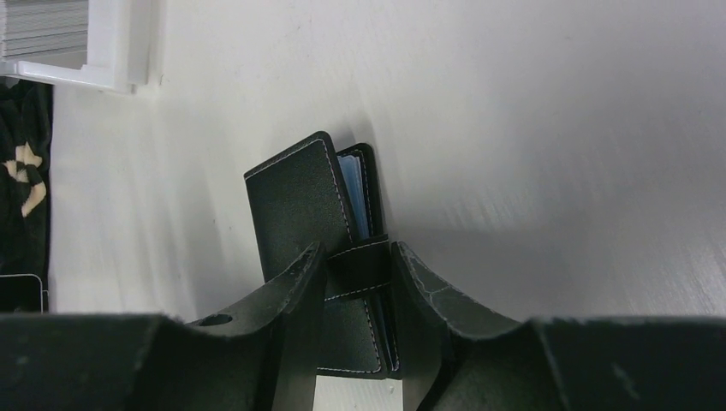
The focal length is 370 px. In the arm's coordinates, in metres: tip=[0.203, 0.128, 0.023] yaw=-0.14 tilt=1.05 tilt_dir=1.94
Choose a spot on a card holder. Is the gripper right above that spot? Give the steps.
Card holder: pixel (300, 207)
Where the gripper would land: (357, 248)
Gap right in the image ≈ -0.031 m
Gap up in the image ≈ 0.016 m
Image right, in the arm's axes = (cos(yaw), sin(yaw)) = (cos(-0.14), sin(-0.14)) = (0.990, -0.140)
Image up, in the arm's axes = (-sin(yaw), cos(yaw)) = (0.140, 0.990)
Move = gap right × image right + gap up × image up = -0.031 × (0.990, -0.140) + 0.016 × (0.140, 0.990) = (-0.028, 0.020) m
Goal = tip + move = (0.203, 0.128) + (-0.028, 0.020) = (0.175, 0.148) m
Distance to move = √((-0.028)² + 0.020²) = 0.034 m
Lined up (within 0.02 m)? 0.034 ≥ 0.02, so no
